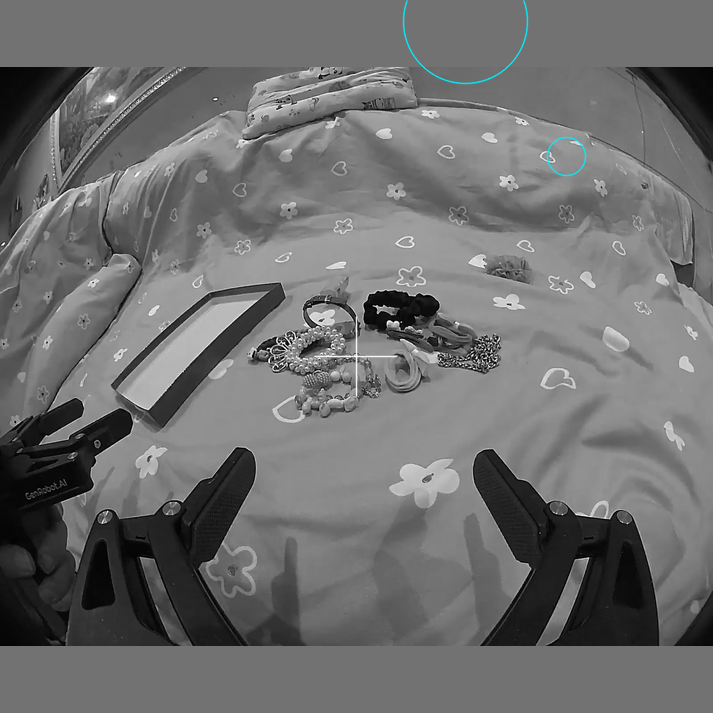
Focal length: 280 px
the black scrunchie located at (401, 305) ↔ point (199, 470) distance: 26.8cm
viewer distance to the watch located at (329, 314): 35.2cm
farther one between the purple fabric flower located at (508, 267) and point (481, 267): Point (481, 267)
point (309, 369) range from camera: 27.3cm
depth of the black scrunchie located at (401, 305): 31.0cm
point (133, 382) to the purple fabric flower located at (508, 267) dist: 62.2cm
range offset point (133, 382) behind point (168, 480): 17.3cm
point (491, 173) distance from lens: 40.3cm
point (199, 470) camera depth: 18.3cm
